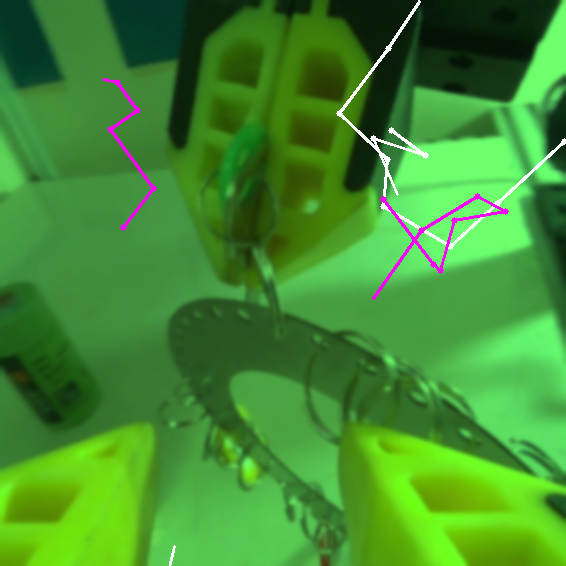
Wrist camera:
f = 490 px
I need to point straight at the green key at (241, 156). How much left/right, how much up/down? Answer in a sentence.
Depth aside, aligning with the green key at (241, 156) needs a move of 1 mm left and 48 mm up.
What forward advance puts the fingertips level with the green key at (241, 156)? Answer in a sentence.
In the pointing direction, the distance still to close between the jaws and the green key at (241, 156) is 34 mm.
